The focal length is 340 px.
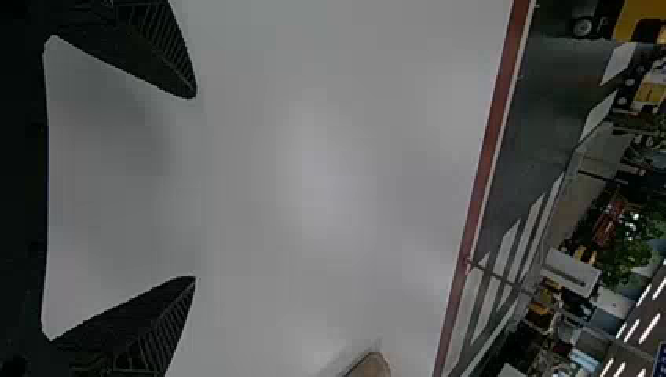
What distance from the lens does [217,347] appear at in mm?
285

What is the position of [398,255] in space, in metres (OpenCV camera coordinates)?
(0.089, 0.093, 0.466)

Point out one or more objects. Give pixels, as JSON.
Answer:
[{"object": "towel", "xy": [371, 366]}]

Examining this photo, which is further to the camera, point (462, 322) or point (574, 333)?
point (574, 333)

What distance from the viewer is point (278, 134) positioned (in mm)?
250

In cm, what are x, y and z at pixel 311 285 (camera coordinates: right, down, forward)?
(-2.2, 10.1, 34.9)

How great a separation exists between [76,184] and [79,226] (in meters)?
0.024

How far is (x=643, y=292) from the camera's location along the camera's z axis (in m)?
8.882

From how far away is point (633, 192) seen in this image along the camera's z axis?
351.25 inches

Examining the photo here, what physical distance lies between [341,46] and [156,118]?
5.79 inches

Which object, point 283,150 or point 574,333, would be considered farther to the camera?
point 574,333

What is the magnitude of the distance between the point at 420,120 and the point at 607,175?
27.188 feet

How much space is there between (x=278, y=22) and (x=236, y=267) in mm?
182

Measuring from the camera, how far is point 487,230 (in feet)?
11.680

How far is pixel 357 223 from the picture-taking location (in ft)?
1.206

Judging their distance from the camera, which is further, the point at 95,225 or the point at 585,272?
the point at 585,272

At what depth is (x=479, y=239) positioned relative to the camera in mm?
3477

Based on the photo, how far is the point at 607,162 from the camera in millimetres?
6664
